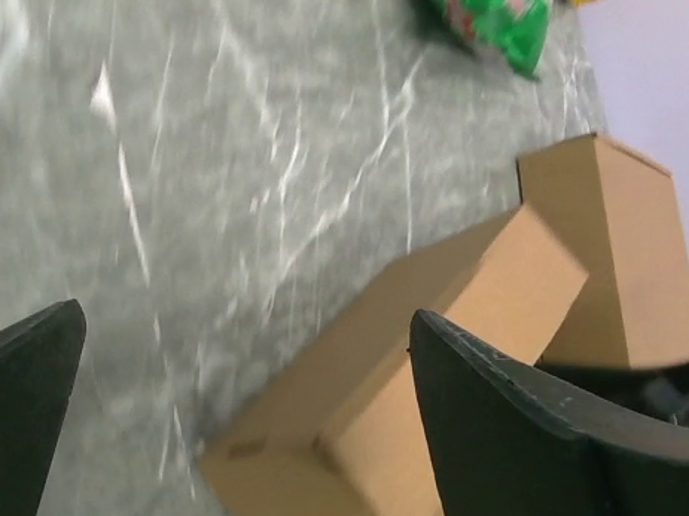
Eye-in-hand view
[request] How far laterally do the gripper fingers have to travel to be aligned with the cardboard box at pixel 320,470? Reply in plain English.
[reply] The left-right offset of the cardboard box at pixel 320,470 with respect to the end effector is 2 centimeters to the right.
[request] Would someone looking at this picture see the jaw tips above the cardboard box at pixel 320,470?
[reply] Yes.
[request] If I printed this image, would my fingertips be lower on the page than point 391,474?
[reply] No.
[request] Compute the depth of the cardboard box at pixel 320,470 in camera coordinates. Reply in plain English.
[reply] The distance between the lens and the cardboard box at pixel 320,470 is 19 centimeters.
